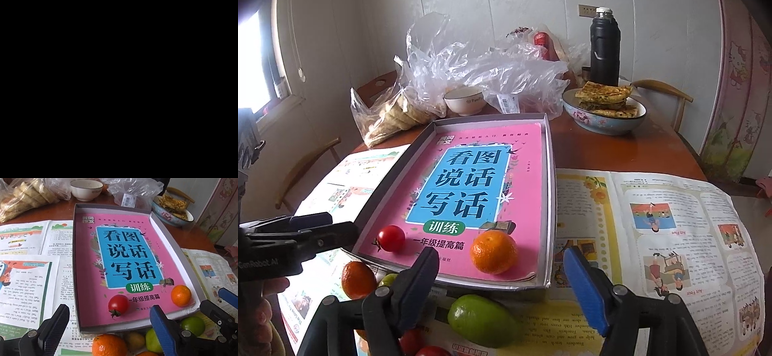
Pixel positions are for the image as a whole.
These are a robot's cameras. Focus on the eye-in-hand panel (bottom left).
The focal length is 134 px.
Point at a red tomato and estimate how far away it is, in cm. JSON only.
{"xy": [118, 304], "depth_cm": 16.9}
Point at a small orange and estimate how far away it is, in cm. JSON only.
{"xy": [181, 295], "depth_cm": 19.6}
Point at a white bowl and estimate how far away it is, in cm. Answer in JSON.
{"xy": [86, 189], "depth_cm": 34.2}
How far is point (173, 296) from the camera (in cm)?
20.6
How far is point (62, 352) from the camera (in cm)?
14.6
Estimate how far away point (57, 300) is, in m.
0.19
